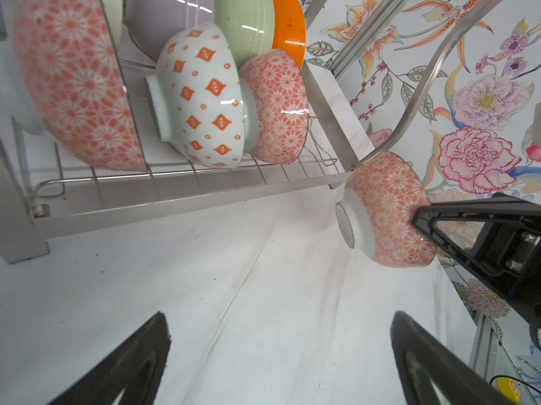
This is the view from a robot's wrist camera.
**Question:** Tell me the depth offset from the spot at pixel (212, 331) to the spot at pixel (353, 338).
**Answer:** ~83 millimetres

**Question:** Could you estimate how far the spot at pixel (375, 176) is from the camera?
**Answer:** ~204 millimetres

**Question:** In three-dimensional space, how far apart are the spot at pixel (183, 103) and the spot at pixel (375, 176)?
**Answer:** ~169 millimetres

**Question:** Is the spot at pixel (183, 103) at less than 80 millimetres from the camera? Return a boolean.
**Answer:** false

**Question:** The spot at pixel (93, 290) or the spot at pixel (55, 86), which one's closer?
**Answer:** the spot at pixel (55, 86)

**Question:** How far is the spot at pixel (62, 350) from me, looking through this camera?
**Answer:** ~161 millimetres

**Question:** If you measured straight from the spot at pixel (212, 331) to the spot at pixel (55, 86) with a ruler, what would you get?
**Answer:** ~198 millimetres

